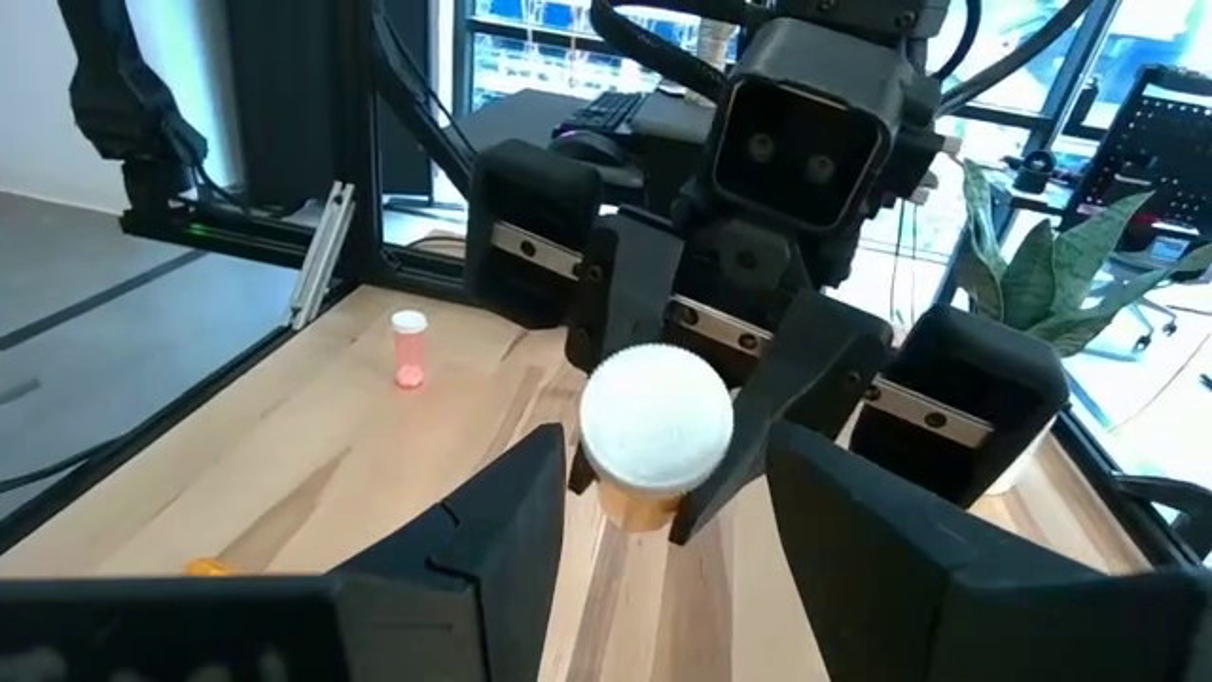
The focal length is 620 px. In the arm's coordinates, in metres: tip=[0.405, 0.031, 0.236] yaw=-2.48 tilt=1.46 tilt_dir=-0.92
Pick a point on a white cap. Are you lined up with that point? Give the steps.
White cap: at (652, 427)
Going straight down, the gripper lands at: (677, 445)
Error right in the picture: about -0.007 m
Error up in the picture: about -0.004 m
Picture right, in the arm's axes = (cos(yaw), sin(yaw)) = (cos(-2.48), sin(-2.48)) = (-0.789, -0.614)
Picture up, in the arm's axes = (-sin(yaw), cos(yaw)) = (0.614, -0.789)
Move = error right * picture right + error up * picture up = -0.007 * (-0.789, -0.614) + (-0.004) * (0.614, -0.789) = (0.003, 0.007) m
Target = tip + move = (0.405, 0.031) + (0.003, 0.007) = (0.408, 0.038) m
Length of the move = sqrt(0.003^2 + 0.007^2) = 0.008 m
Lined up (within 0.02 m)? 0.008 < 0.02, so yes
